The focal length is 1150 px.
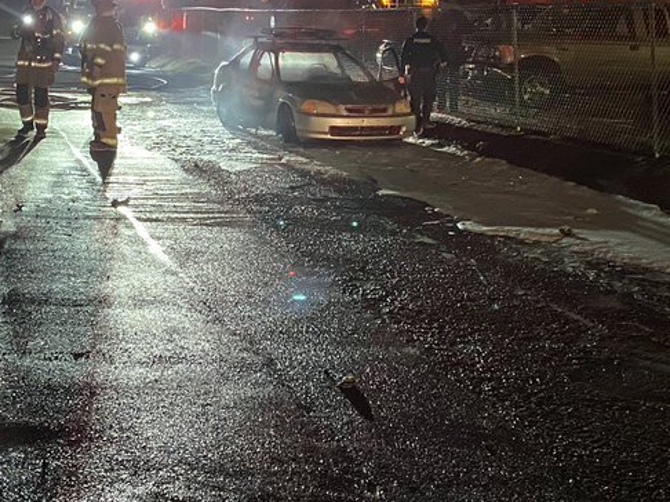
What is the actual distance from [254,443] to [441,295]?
2.85 m

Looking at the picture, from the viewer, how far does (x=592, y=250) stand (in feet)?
29.9

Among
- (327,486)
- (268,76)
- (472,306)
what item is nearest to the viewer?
(327,486)

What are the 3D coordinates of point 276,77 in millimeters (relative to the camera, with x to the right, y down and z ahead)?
(-806, -2389, 15749)

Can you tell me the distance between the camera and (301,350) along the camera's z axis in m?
6.17

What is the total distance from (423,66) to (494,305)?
967cm

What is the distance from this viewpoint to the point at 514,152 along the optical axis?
48.4ft

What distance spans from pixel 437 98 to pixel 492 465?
605 inches

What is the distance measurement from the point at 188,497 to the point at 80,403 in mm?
1137

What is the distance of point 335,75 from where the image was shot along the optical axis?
51.7 feet

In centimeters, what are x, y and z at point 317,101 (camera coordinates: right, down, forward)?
(-22, -194, 1482)

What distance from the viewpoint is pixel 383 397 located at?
5492 mm

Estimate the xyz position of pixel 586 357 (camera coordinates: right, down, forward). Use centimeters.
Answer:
(130, 54, 627)

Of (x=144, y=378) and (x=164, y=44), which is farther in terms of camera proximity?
(x=164, y=44)

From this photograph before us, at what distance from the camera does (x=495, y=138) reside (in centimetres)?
1583

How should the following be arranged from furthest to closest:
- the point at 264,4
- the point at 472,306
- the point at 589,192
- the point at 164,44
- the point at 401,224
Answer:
the point at 264,4 → the point at 164,44 → the point at 589,192 → the point at 401,224 → the point at 472,306

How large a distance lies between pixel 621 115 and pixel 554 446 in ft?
35.2

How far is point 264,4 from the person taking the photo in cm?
4336

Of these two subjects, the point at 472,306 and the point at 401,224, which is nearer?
the point at 472,306

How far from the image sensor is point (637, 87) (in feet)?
51.2

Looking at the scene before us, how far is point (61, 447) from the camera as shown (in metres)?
4.71

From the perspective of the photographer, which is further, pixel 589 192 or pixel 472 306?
pixel 589 192

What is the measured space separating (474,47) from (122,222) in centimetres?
1053
